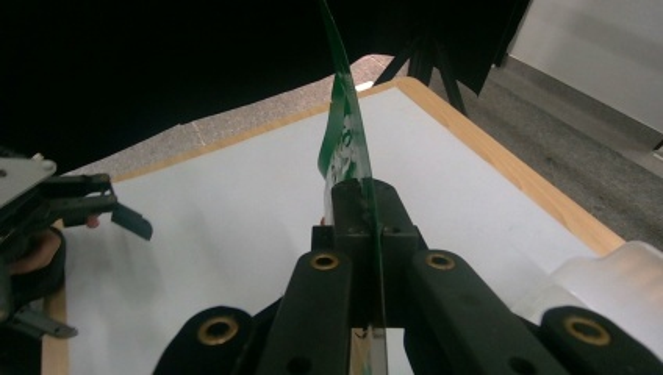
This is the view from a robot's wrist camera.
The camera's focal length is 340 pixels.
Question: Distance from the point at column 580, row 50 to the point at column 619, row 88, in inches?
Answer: 8.5 inches

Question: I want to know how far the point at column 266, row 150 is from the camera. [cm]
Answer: 46.4 centimetres

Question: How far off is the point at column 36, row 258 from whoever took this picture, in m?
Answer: 0.307 metres

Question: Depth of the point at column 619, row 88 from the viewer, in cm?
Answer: 134.8 centimetres

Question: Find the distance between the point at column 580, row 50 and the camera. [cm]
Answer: 140.5 centimetres

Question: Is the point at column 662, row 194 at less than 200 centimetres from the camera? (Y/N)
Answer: Y

